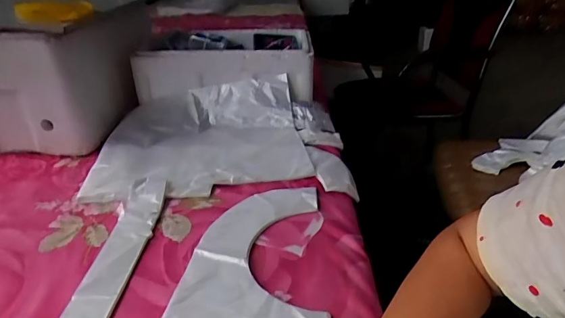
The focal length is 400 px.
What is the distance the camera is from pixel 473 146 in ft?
3.710

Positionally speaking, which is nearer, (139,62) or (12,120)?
(12,120)

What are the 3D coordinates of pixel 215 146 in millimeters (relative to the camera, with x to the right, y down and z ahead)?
(-125, -23, 748)

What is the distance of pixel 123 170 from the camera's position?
2.283 ft

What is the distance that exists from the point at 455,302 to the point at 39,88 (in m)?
0.707

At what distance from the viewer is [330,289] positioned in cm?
48.9

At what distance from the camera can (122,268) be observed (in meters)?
0.521

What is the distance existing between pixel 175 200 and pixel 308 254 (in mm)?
236

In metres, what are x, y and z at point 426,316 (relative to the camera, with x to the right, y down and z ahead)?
(0.120, 0.132, 0.335)

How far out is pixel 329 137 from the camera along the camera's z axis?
85.0 cm

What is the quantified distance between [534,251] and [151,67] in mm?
778

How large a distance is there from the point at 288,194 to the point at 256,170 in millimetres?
94

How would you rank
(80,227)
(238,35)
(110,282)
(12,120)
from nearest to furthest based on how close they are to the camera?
(110,282), (80,227), (12,120), (238,35)

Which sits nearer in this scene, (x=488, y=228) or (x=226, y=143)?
(x=488, y=228)

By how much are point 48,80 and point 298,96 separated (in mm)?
517

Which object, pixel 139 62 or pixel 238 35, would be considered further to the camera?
pixel 238 35

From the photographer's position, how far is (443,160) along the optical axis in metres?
1.086

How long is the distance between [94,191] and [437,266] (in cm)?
52.9

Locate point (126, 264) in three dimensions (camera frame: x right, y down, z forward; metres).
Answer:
(-0.205, 0.139, 0.526)

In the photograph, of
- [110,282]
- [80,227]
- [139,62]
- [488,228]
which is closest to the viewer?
[488,228]

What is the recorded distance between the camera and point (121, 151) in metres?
0.756

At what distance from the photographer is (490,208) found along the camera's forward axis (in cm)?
35.1

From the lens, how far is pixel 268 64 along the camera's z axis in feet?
2.796
